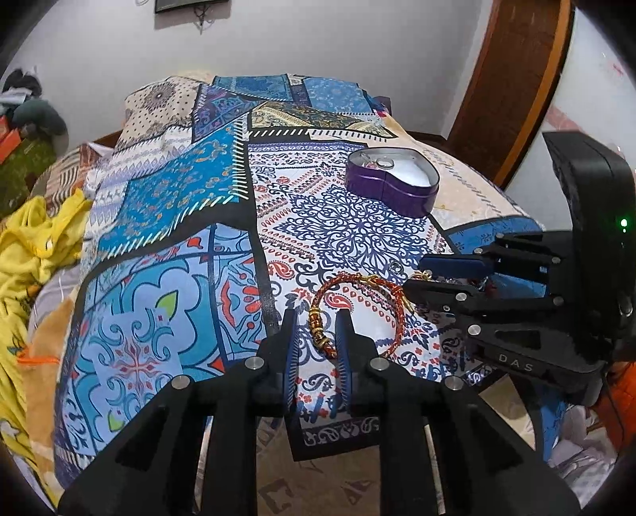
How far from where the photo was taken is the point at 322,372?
0.378 feet

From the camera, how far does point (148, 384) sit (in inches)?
4.13

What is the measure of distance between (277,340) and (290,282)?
47 mm

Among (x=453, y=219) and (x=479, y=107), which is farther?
(x=479, y=107)

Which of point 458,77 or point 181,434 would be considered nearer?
point 181,434

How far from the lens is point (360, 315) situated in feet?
0.43

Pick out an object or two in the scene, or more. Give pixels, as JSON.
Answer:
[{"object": "bracelet", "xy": [359, 307]}]

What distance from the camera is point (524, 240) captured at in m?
0.13

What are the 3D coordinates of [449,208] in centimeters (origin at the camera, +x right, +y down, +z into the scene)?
(14.1, -5.2, 23.5)

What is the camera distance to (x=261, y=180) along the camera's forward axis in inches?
9.05

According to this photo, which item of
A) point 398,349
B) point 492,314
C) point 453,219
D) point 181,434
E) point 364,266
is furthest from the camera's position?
point 453,219

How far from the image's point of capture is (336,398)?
0.351ft

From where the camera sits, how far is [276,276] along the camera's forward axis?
0.455 feet

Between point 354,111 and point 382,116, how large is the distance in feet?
0.31

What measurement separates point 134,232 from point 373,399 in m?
0.25

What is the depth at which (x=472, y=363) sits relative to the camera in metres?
0.12

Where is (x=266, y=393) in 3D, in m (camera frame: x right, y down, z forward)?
(-0.017, 0.045, 0.069)

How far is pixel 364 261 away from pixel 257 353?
11.8cm
